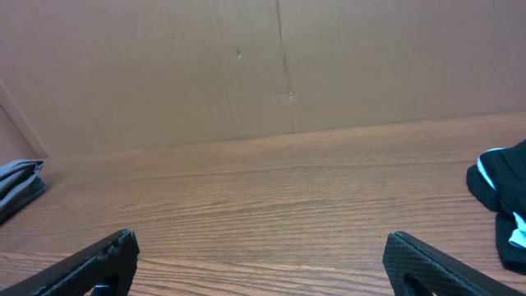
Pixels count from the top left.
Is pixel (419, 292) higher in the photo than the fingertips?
No.

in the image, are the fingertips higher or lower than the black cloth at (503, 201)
Lower.

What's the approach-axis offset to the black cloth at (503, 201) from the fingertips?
18.5 cm.

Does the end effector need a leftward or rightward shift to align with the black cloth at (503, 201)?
Right.

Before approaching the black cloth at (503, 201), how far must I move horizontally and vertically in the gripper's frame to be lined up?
Right: 28.2 cm, down: 11.4 cm.

